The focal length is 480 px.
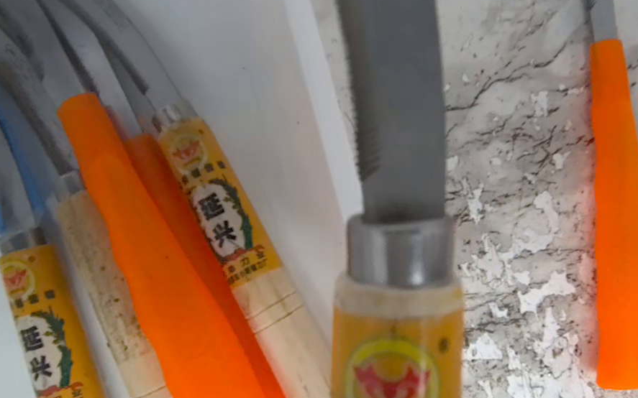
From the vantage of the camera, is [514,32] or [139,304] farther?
[514,32]

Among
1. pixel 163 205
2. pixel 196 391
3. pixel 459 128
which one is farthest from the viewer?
pixel 459 128

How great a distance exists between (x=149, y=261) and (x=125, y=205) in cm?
2.2

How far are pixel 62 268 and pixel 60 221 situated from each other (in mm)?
23

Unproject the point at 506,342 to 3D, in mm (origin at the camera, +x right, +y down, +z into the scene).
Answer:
(88, 63, 213)

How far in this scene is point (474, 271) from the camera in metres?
0.215

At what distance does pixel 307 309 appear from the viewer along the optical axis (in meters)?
0.196

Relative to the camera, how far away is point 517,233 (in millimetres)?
215

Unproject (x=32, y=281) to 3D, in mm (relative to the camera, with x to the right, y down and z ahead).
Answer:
(-109, 31, 197)

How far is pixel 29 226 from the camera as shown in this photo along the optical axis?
0.204 metres

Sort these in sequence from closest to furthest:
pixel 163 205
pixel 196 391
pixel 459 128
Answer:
1. pixel 196 391
2. pixel 163 205
3. pixel 459 128

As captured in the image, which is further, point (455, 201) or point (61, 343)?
point (455, 201)

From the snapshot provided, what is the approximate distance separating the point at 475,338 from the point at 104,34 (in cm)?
19.9

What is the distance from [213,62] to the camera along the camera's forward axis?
0.726 ft

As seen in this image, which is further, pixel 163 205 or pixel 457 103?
pixel 457 103

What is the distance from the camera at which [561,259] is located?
21.3 cm

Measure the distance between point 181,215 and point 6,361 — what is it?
9.9 cm

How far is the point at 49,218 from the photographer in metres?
0.208

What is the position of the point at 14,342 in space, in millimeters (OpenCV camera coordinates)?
(-128, 58, 215)

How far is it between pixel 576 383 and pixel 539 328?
0.031 m

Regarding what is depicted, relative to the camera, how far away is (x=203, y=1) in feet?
0.731

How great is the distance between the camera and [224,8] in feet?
0.731

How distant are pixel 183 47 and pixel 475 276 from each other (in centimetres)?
16.0
